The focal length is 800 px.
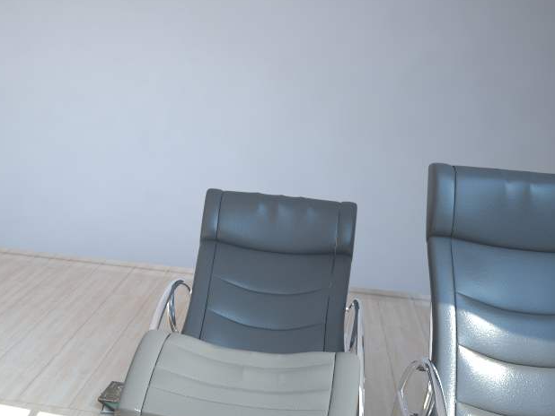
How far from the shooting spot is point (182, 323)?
15.6ft

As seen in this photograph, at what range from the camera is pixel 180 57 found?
18.0ft

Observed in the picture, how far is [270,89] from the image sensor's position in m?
5.48

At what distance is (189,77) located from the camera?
18.0ft

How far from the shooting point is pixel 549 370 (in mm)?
2949

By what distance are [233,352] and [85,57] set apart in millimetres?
3545

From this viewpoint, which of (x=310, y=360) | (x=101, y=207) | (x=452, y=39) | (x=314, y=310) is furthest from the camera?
(x=101, y=207)

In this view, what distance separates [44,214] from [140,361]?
3.68m

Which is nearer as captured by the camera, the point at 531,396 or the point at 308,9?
the point at 531,396

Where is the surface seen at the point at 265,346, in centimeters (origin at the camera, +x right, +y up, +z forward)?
(-5, -58, 337)

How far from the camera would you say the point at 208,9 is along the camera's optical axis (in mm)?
5402

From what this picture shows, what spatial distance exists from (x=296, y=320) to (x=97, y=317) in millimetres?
1688

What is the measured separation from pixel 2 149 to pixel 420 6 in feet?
10.2

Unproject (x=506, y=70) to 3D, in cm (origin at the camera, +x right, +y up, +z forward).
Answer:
(149, 91, 537)

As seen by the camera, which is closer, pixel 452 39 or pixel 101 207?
pixel 452 39

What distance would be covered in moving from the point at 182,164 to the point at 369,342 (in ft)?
6.08

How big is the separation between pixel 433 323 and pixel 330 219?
3.06 ft

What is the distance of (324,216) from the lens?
3.80 meters

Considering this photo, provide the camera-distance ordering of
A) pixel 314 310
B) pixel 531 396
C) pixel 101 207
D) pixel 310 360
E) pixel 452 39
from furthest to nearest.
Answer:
pixel 101 207
pixel 452 39
pixel 314 310
pixel 531 396
pixel 310 360

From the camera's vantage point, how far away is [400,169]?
5.53 meters

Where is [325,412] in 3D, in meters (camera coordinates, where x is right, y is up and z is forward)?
(0.13, -0.55, 2.18)

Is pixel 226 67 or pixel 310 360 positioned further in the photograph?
pixel 226 67

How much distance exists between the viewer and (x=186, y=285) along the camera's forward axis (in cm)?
356
